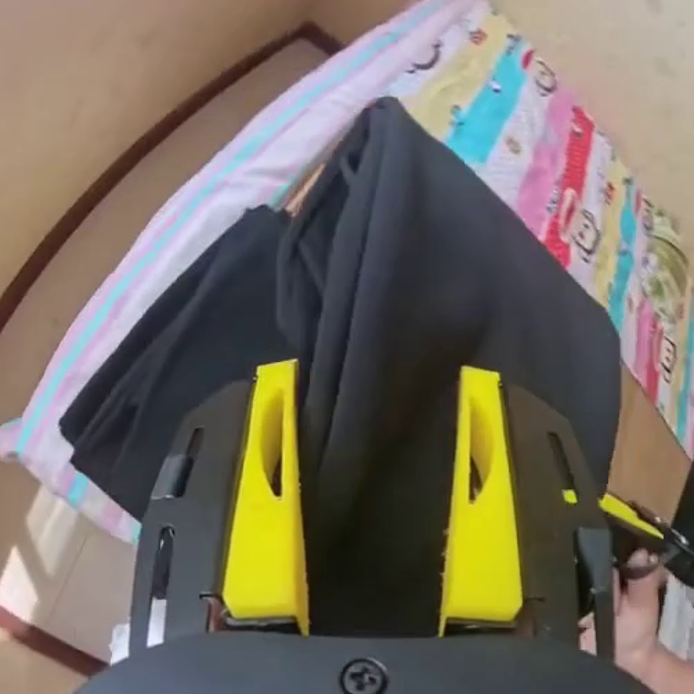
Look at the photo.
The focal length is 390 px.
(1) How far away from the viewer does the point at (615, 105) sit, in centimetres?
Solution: That's 106.0 cm.
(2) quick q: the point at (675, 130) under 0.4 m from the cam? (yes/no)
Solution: no
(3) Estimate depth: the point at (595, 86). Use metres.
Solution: That's 1.048 m.
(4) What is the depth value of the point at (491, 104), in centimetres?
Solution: 91.2 cm or so.
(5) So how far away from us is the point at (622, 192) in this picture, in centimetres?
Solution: Somewhere near 114.7 cm.
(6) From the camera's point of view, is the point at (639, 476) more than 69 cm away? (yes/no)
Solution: yes
